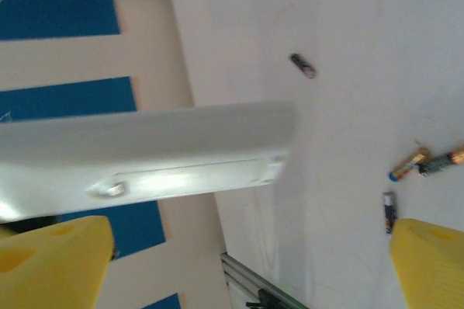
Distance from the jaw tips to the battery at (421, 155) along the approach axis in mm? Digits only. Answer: 138
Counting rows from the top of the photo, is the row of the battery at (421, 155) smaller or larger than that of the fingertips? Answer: smaller
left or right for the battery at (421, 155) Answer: right
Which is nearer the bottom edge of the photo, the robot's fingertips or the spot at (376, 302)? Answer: the spot at (376, 302)
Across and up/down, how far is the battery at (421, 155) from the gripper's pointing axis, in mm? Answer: right by 138, down by 61
